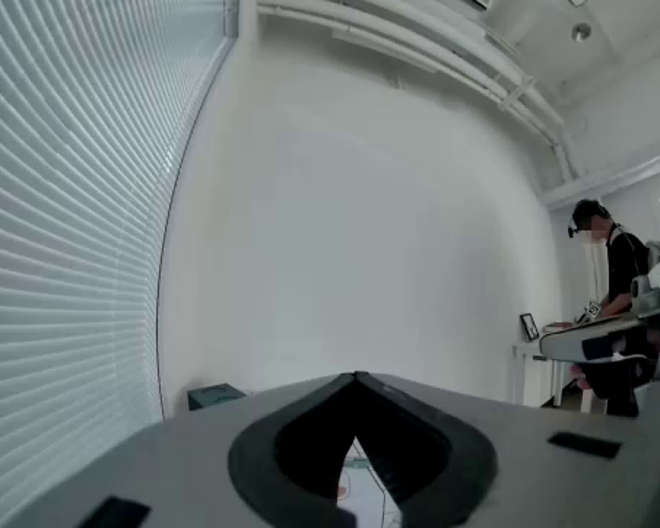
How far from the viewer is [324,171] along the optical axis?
106.3cm

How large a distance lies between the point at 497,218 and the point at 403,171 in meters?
0.839

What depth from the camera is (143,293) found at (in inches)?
19.72

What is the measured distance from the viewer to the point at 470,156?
4.576 feet

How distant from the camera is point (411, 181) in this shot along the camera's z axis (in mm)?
1185

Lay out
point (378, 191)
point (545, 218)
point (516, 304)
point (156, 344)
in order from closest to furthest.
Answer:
1. point (156, 344)
2. point (378, 191)
3. point (516, 304)
4. point (545, 218)

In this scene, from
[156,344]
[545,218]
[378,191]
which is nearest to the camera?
[156,344]

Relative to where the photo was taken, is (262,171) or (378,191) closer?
(262,171)

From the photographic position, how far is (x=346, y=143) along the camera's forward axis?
3.694 ft

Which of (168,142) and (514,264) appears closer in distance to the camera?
(168,142)

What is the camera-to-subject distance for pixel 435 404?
0.067 meters

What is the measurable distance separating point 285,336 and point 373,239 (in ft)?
1.976

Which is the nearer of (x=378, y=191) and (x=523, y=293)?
(x=378, y=191)

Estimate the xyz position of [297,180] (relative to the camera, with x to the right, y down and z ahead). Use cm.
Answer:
(-16.0, -40.2, 101.8)

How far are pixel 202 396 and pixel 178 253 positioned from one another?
471mm

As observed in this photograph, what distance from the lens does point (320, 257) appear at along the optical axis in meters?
0.978

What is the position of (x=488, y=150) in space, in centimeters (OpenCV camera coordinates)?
(132.8, -98.1, 148.9)

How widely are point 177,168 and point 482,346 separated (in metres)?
1.720

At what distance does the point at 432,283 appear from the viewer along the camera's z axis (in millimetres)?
1097

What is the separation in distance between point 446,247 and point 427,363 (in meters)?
0.660

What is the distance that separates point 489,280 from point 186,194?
1.663 meters

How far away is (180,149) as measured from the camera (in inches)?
24.20

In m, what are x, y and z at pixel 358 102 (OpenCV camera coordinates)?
(0.165, -1.026, 1.212)
